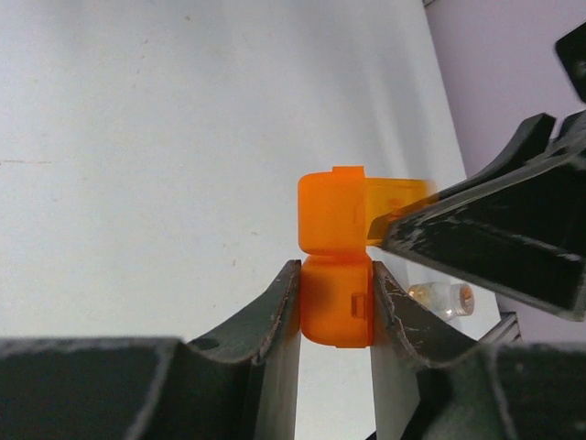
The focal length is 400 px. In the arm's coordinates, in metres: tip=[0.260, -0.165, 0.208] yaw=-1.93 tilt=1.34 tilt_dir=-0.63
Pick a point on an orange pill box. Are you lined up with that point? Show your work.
Orange pill box: pixel (344, 197)
Going straight down, the gripper lands at: (129, 313)
Error right in the picture ≈ -0.024 m, ignoring height (the point only appears right of the landing spot because of the viewpoint)
Error up in the picture ≈ 0.016 m
Picture right, in the arm's axes = (cos(yaw), sin(yaw)) = (cos(-1.93), sin(-1.93)) = (-0.352, -0.936)
Picture up, in the arm's axes = (-sin(yaw), cos(yaw)) = (0.936, -0.352)
Move = error right × picture right + error up × picture up = -0.024 × (-0.352, -0.936) + 0.016 × (0.936, -0.352) = (0.023, 0.017) m
Target = tip + move = (0.260, -0.165) + (0.023, 0.017) = (0.283, -0.148) m
Length of the move = √(0.023² + 0.017²) = 0.029 m
Lined up (within 0.02 m)? 0.029 ≥ 0.02, so no
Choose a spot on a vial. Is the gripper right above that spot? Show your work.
Vial: pixel (447, 298)
Going straight down, the gripper lands at: (129, 313)
Error right in the picture ≈ 0.338 m
Error up in the picture ≈ 0.039 m
Picture right, in the arm's axes = (cos(yaw), sin(yaw)) = (cos(-1.93), sin(-1.93)) = (-0.352, -0.936)
Picture up, in the arm's axes = (-sin(yaw), cos(yaw)) = (0.936, -0.352)
Move = error right × picture right + error up × picture up = 0.338 × (-0.352, -0.936) + 0.039 × (0.936, -0.352) = (-0.082, -0.330) m
Target = tip + move = (0.260, -0.165) + (-0.082, -0.330) = (0.178, -0.495) m
Length of the move = √((-0.082)² + (-0.330)²) = 0.340 m
Lined up (within 0.02 m)? 0.340 ≥ 0.02, so no
